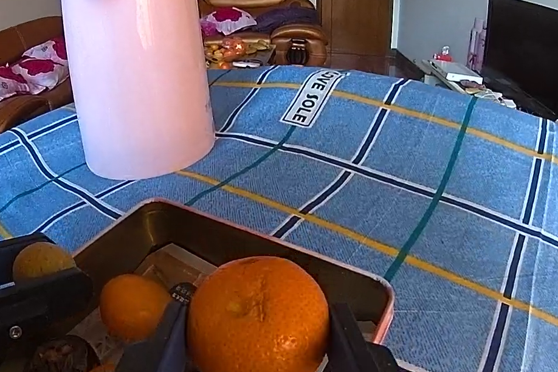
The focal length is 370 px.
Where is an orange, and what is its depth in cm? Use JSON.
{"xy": [258, 313], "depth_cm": 10.2}
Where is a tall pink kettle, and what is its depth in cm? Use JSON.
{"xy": [134, 39], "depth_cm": 26.4}
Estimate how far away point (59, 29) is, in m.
2.683
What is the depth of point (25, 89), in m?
1.881
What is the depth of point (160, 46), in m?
0.277
